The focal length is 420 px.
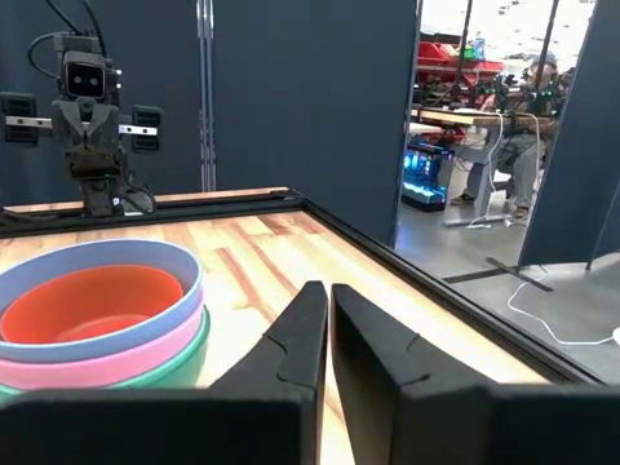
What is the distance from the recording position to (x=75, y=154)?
619mm

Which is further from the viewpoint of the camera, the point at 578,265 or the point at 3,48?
the point at 578,265

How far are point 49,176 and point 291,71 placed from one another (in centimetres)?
89.5

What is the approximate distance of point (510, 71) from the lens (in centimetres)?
335.5

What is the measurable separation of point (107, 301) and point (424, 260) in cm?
249.0

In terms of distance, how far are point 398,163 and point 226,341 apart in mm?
1495

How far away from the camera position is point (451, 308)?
48.9 centimetres

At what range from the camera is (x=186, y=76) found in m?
1.38

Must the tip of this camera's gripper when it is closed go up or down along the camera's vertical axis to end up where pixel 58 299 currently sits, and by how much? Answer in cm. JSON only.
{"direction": "down", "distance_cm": 3.3}

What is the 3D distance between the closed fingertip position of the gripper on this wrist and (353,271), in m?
0.47

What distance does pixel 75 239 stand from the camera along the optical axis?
2.090 ft

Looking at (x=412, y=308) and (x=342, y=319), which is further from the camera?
(x=412, y=308)

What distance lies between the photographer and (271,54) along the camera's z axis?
4.748 ft

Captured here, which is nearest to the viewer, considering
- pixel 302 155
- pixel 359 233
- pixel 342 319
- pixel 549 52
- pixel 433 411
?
pixel 433 411

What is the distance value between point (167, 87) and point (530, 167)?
9.399 feet

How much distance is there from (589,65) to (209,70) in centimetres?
194.7

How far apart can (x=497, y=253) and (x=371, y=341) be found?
118.03 inches

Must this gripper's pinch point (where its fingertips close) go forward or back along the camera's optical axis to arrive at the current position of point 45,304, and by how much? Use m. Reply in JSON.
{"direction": "forward", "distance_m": 0.195}

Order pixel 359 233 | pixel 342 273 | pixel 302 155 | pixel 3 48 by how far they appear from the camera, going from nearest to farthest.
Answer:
pixel 342 273 < pixel 359 233 < pixel 3 48 < pixel 302 155

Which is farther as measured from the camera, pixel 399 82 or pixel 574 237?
pixel 574 237

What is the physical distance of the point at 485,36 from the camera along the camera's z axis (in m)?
3.56

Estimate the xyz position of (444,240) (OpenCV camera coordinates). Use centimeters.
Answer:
(94.9, 6.0, 300.8)

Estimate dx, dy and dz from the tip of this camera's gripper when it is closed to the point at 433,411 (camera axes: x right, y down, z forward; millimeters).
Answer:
(10, 2, -60)

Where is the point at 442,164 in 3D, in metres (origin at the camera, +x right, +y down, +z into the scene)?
(1.127, -0.580, 3.641)

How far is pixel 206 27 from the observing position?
4.421 feet

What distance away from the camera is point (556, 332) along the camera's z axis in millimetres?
1942

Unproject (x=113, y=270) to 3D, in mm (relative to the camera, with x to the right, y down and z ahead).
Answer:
(-163, 31, 336)
